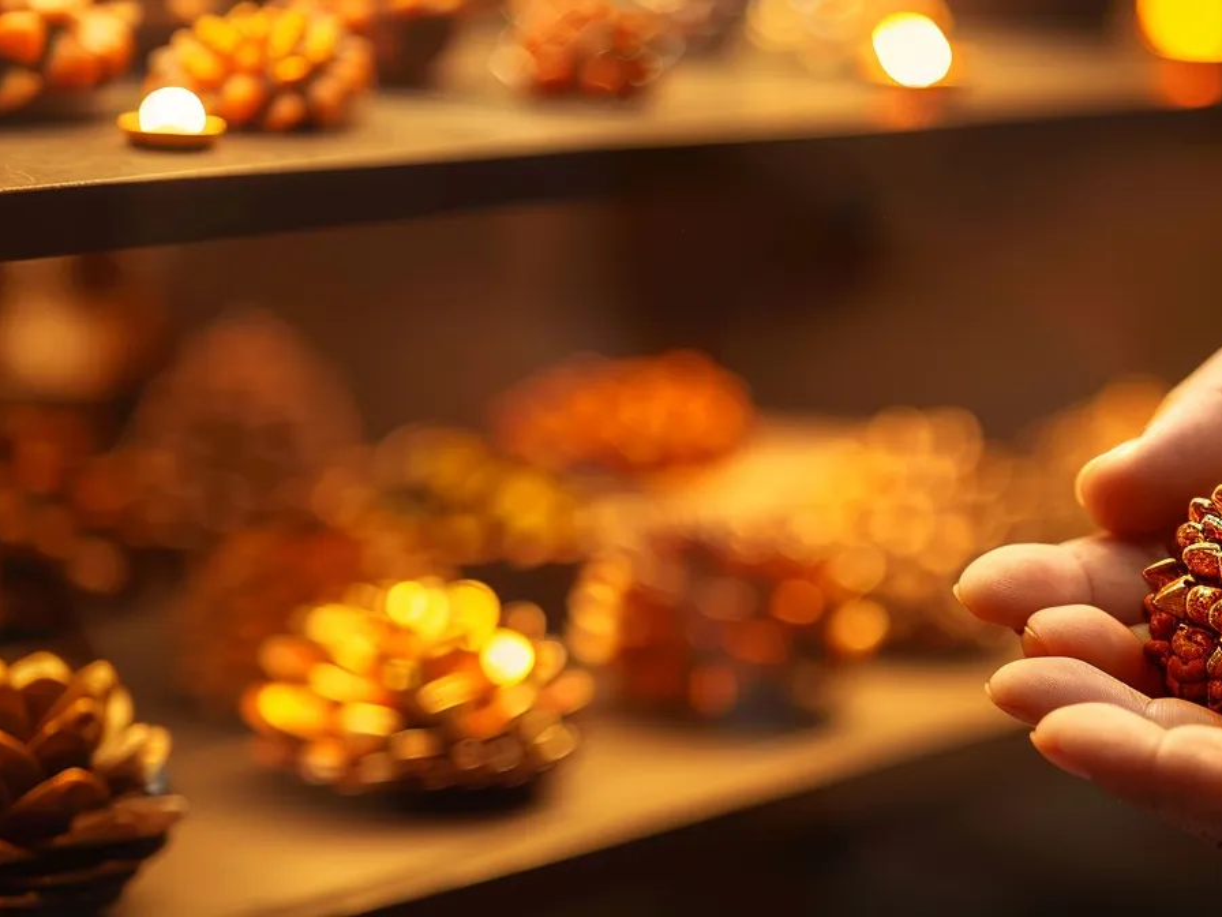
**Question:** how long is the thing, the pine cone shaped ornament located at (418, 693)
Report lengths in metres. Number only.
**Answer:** 0.070

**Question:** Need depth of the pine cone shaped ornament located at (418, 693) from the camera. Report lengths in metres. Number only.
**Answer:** 0.467

